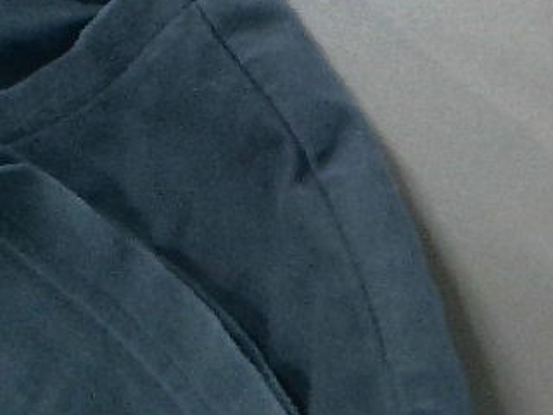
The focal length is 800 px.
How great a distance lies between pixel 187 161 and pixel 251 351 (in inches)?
1.92

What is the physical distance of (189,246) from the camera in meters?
0.201

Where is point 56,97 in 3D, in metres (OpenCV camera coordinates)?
(-0.057, -0.028, 0.207)

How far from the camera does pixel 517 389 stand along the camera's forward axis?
0.184 meters

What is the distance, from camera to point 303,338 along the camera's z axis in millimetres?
192

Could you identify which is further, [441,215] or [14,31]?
[14,31]

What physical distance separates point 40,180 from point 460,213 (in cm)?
10.4

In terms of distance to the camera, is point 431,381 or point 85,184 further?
point 85,184

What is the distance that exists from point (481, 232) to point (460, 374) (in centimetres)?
3.3

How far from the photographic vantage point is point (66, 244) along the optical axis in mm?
203

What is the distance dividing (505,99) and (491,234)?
0.105ft

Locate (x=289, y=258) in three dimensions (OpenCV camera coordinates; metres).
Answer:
(0.003, 0.012, 0.194)

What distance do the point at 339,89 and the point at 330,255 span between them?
0.040 metres

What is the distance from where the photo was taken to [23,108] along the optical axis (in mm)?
209

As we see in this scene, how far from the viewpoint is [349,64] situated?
0.639 ft

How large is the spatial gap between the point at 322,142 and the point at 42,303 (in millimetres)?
82

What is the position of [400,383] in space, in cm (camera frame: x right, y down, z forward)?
(2.8, 3.9, 18.2)

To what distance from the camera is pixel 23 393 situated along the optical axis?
8.05 inches

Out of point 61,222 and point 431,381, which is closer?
point 431,381

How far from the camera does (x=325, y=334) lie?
190 millimetres

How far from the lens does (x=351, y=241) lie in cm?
18.8
